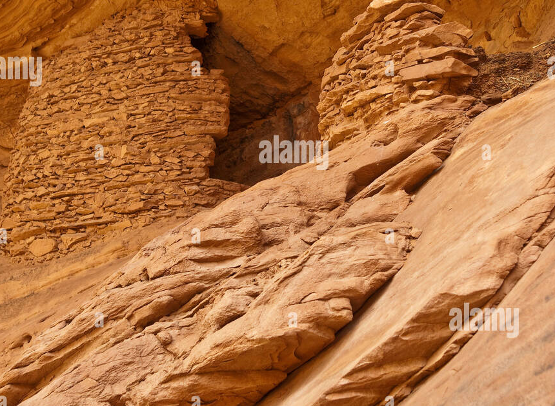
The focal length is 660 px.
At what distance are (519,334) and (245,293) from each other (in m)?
1.73

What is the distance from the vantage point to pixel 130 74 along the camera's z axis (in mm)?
8800

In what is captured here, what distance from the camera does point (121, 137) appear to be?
8.49 m

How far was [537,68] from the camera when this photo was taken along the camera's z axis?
5279 millimetres

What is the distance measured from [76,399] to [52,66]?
6.79 meters

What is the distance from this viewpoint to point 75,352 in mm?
4496

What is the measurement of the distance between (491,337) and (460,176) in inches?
54.9

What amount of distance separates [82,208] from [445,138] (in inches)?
209

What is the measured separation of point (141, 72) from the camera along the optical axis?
8804 mm

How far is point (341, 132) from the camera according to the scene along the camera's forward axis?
5.58m

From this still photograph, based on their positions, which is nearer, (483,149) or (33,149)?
(483,149)

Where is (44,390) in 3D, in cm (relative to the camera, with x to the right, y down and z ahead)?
(-143, 115, 413)

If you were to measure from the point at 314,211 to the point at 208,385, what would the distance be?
1542 mm

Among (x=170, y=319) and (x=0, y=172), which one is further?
(x=0, y=172)

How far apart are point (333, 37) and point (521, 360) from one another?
743 cm

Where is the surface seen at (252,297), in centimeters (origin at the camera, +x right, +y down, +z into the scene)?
(-15, 55, 390)

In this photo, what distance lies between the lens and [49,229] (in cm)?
845

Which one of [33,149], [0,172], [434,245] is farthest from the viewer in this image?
[0,172]

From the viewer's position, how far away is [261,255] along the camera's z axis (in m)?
4.25

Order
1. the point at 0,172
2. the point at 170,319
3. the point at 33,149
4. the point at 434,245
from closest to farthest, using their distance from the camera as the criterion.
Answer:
the point at 434,245 < the point at 170,319 < the point at 33,149 < the point at 0,172

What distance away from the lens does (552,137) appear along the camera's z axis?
3.54 m

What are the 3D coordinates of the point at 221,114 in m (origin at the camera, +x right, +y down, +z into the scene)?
(-0.73, -1.16, 8.65)
